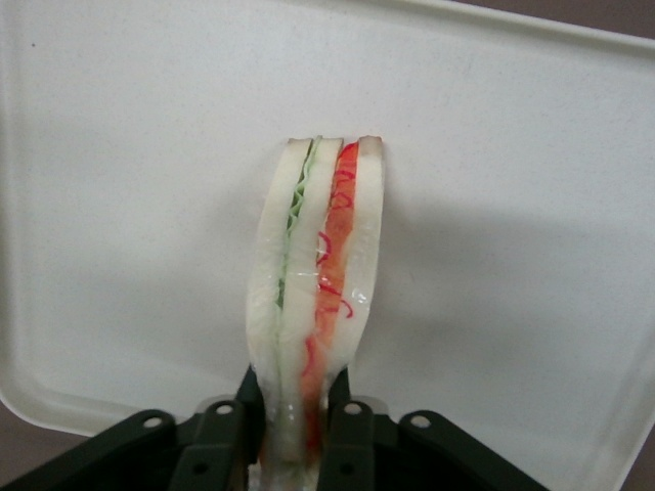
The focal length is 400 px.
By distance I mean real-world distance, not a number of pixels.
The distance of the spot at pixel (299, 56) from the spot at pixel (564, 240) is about 16.0 cm.
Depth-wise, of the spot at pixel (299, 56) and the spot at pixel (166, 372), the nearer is the spot at pixel (299, 56).
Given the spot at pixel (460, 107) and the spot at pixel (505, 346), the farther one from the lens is the spot at pixel (505, 346).
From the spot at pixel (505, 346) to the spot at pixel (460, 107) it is 13.0 cm.
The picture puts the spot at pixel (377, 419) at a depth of 11.8 cm.
